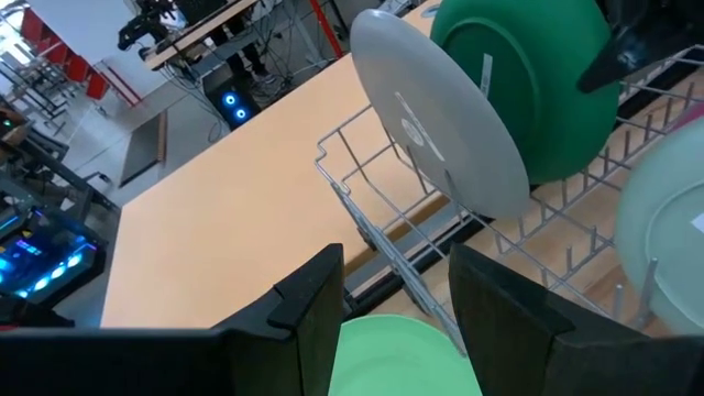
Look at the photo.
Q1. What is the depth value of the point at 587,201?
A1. 44.1 cm

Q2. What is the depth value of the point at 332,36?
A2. 279.0 cm

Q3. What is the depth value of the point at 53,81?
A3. 518.0 cm

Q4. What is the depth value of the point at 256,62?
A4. 313.8 cm

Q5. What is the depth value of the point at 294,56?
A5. 328.5 cm

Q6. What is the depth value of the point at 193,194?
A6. 93.4 cm

